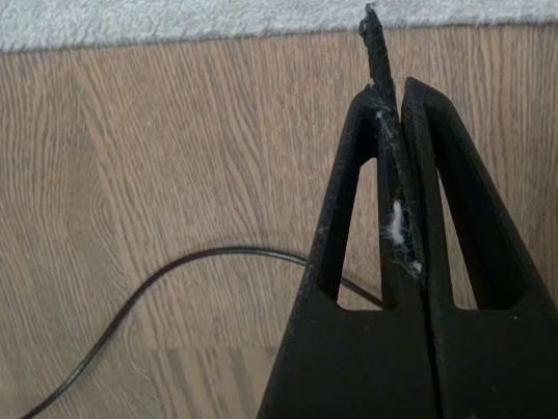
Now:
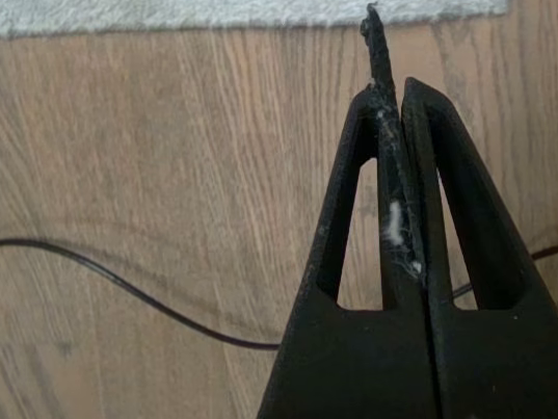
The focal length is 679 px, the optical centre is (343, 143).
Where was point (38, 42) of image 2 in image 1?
[289, 40]
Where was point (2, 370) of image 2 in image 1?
[203, 374]
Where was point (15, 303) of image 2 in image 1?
[226, 306]
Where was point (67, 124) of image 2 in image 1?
[306, 124]
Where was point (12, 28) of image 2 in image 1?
[268, 27]
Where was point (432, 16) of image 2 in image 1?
out of view
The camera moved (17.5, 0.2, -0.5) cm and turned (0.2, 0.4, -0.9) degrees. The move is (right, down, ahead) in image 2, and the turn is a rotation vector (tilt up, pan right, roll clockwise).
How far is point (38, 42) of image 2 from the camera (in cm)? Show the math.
Match in image 1: (289, 40)
Lens distortion: small
With the camera's turn undone = (289, 40) rotated by (-0.2, -0.4, 0.9) degrees = (286, 41)
Parallax in x = 286 − 38 = 248 px
Pixels from centre = 286 − 343 = -57 px
Depth = (focal length × move right − pixels from centre × move ahead) / parallax = (679 × 17.5 − (-57) × (-0.5)) / 248 = (11882.5 − 28.5) / 248 = 11854 / 248 = 47.8 cm
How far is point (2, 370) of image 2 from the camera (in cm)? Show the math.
Match in image 1: (203, 374)
Lens distortion: small
With the camera's turn undone = (203, 374) rotated by (-0.2, -0.4, 0.9) degrees = (194, 375)
Parallax in x = 194 − 2 = 192 px
Pixels from centre = 194 − 343 = -149 px
Depth = (focal length × move right − pixels from centre × move ahead) / parallax = (679 × 17.5 − (-149) × (-0.5)) / 192 = (11882.5 − 74.5) / 192 = 11808 / 192 = 61.5 cm
